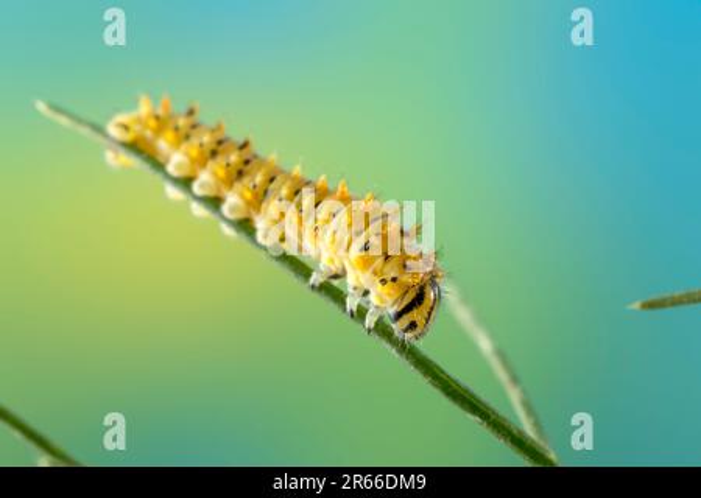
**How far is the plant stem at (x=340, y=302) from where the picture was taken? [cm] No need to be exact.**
7

